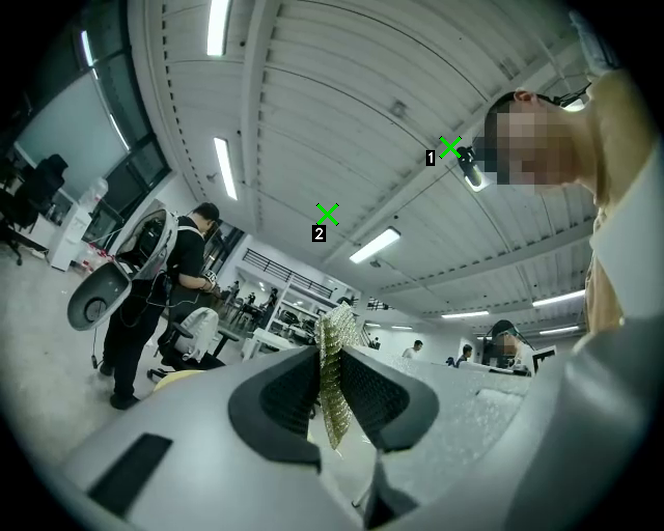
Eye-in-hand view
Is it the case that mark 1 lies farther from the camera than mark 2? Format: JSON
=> {"result": false}
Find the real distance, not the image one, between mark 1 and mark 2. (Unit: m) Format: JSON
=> {"result_m": 1.99}
